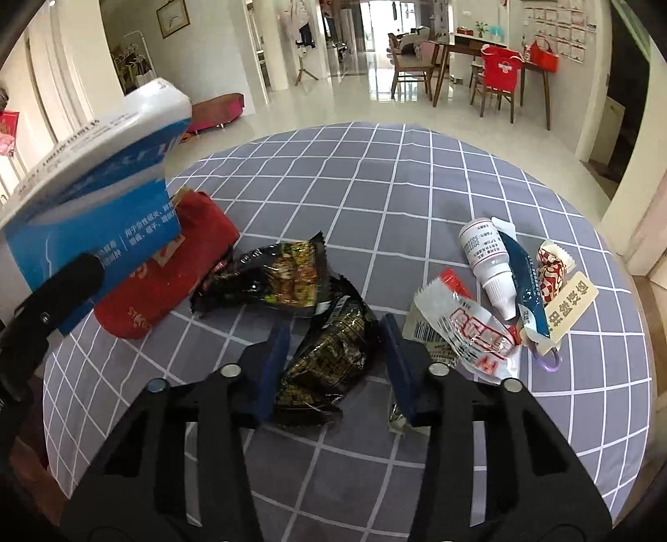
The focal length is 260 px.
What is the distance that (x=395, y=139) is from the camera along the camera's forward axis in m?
0.278

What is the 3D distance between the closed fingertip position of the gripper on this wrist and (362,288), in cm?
3.6

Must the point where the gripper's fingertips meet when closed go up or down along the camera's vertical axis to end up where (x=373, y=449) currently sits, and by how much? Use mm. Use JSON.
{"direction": "down", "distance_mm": 51}

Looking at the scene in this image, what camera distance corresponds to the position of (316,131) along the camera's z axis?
317 millimetres

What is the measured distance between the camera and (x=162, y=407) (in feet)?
0.181

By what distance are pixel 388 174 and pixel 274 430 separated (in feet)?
0.726

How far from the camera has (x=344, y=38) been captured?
11.238 ft

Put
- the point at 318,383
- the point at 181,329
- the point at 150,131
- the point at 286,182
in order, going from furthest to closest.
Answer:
the point at 286,182 > the point at 181,329 > the point at 318,383 > the point at 150,131

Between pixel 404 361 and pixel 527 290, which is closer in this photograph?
pixel 404 361

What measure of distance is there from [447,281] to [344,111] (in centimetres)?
256.8

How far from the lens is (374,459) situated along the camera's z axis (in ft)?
0.295

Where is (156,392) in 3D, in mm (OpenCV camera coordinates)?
(-58, 43, 60)

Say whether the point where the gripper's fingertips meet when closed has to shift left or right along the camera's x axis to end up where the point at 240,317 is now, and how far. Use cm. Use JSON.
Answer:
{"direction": "left", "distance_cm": 6.1}

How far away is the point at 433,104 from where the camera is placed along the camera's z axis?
2238mm

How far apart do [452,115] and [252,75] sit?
7.432ft

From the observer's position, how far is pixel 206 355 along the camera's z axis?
136mm

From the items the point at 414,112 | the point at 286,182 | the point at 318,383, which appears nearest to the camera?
the point at 318,383

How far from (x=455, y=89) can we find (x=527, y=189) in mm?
3613

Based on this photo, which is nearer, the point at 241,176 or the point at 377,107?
the point at 241,176

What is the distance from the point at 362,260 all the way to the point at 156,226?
12.9cm

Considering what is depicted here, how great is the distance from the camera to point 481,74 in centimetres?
173.6

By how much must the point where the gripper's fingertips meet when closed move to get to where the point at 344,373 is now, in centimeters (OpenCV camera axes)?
(0.3, 1.6, -2.0)

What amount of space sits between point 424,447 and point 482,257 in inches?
4.34

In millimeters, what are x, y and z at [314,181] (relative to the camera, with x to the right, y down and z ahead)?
(-20, -74, 238)

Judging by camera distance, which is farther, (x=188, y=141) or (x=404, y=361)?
(x=188, y=141)

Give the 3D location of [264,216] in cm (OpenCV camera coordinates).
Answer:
(-6.2, -3.7, 21.4)

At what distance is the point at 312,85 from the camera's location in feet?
10.539
